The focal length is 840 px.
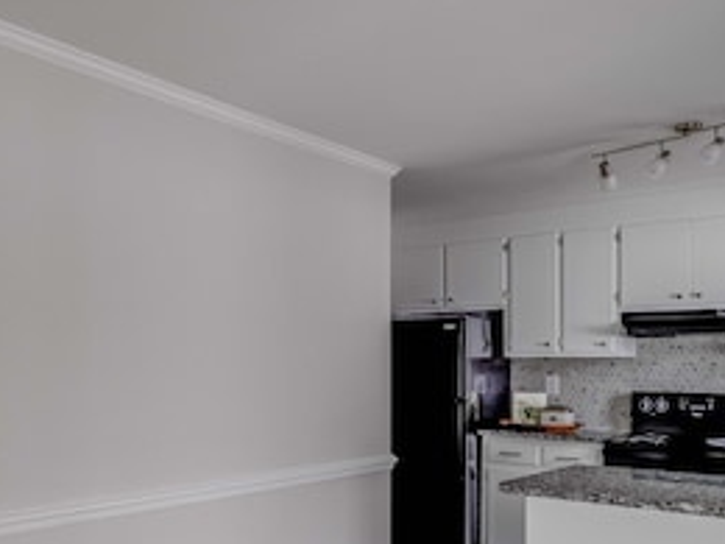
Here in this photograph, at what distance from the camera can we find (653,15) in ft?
9.98

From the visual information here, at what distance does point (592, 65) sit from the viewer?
11.4 ft

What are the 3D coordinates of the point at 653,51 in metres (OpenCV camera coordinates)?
(1.00, -0.77, 3.36)

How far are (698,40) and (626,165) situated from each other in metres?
1.85

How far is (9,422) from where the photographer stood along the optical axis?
8.65ft

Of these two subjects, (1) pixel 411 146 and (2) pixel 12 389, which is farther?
(1) pixel 411 146

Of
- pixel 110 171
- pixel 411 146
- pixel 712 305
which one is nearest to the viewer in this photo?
pixel 110 171

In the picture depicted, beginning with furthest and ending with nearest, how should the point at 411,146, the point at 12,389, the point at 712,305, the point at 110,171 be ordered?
the point at 712,305 → the point at 411,146 → the point at 110,171 → the point at 12,389

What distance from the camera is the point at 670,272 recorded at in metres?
5.74

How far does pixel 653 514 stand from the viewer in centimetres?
309

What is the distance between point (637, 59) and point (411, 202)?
2.77 metres

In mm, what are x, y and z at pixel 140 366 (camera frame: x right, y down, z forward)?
(-879, 375, 3181)

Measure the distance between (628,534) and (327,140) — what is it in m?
2.28

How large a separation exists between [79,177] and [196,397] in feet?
3.43

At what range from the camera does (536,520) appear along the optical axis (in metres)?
3.30

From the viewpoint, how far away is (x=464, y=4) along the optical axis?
2864 millimetres

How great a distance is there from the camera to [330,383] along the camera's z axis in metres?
4.30

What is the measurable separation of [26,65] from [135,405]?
4.29 ft

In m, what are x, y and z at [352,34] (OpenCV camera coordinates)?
(-0.06, -0.81, 3.05)

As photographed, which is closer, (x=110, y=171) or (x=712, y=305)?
(x=110, y=171)

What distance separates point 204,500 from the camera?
343 cm

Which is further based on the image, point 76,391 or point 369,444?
point 369,444

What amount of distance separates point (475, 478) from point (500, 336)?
1057mm
